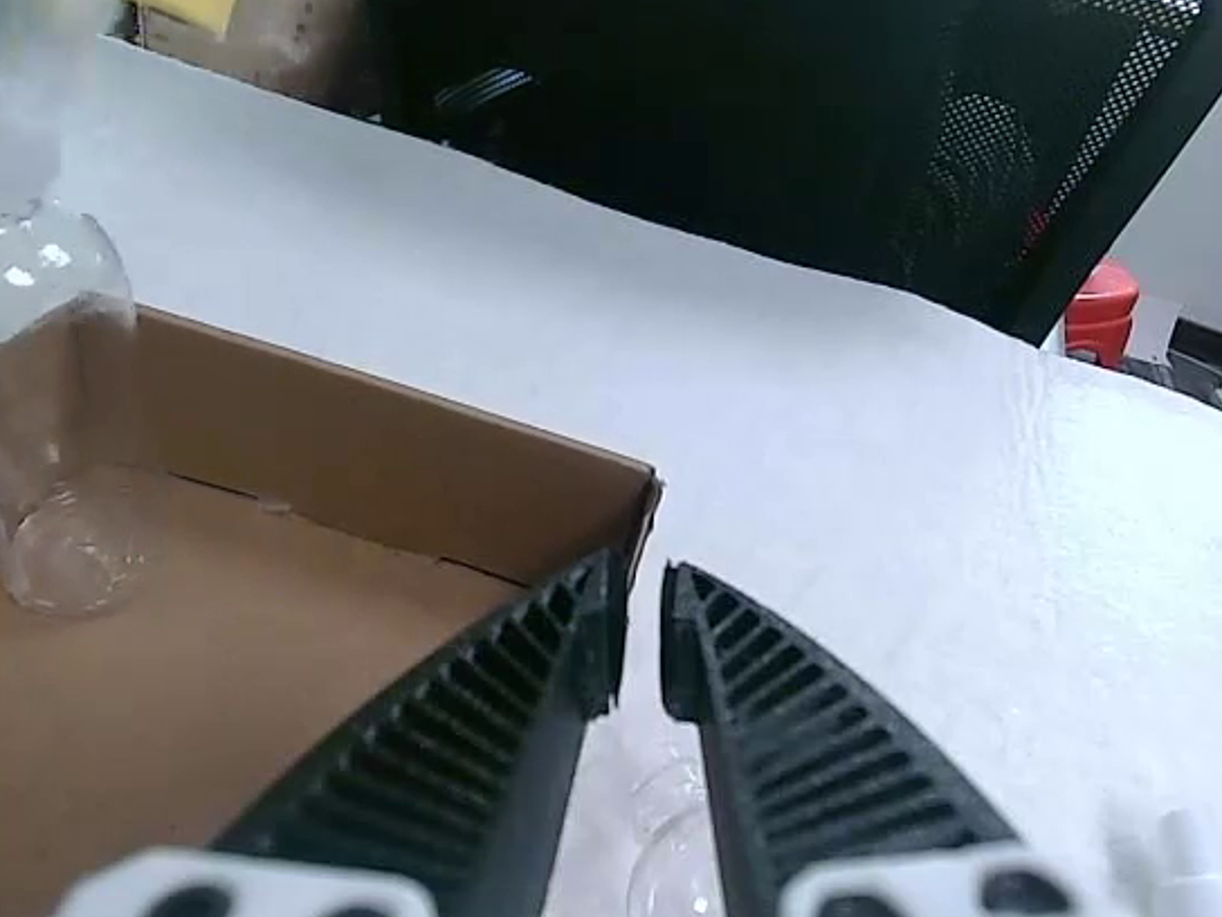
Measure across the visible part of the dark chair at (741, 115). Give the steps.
Actual size ≈ 48.9 cm
Edges: (387, 115), (1205, 115)
Apparent size = 1205 - 387 = 818 px
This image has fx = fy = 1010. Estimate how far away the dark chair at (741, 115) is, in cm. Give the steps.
Distance from the camera = focal length * actual size / apparent size = 1010 * 48.9 / 818 = 60.4 cm
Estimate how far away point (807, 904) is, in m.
0.074
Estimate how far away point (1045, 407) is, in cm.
42.1
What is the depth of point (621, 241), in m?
0.440
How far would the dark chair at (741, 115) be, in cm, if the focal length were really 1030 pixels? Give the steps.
Distance from the camera = focal length * actual size / apparent size = 1030 * 48.9 / 818 = 61.6 cm
